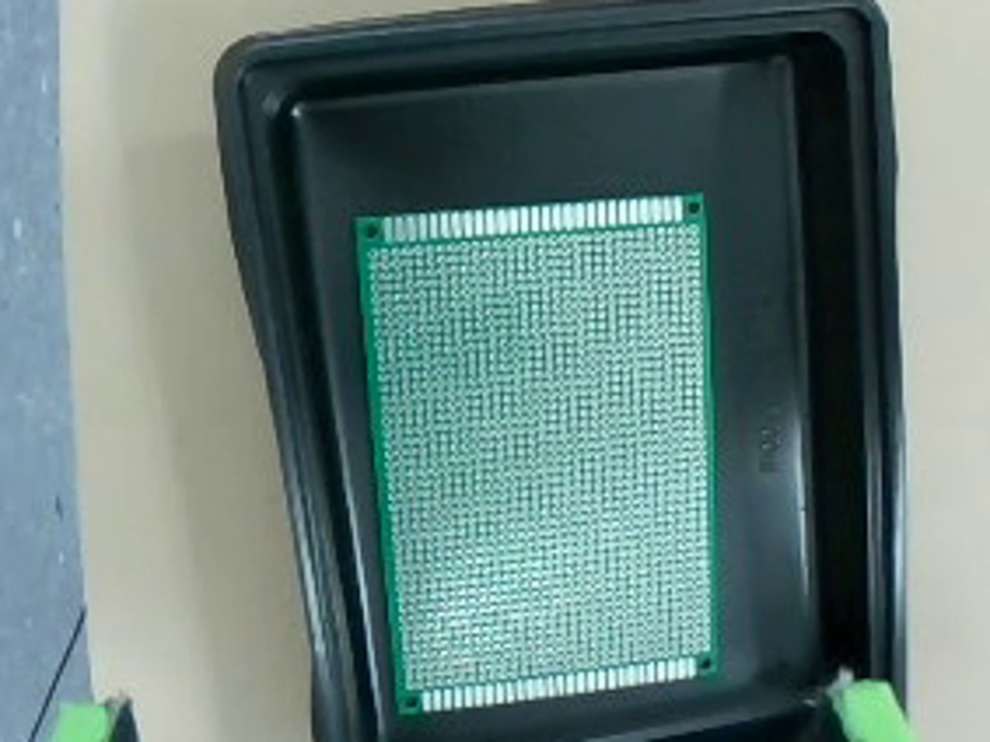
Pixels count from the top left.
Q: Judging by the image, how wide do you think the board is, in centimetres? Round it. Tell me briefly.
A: Probably around 8 centimeters.
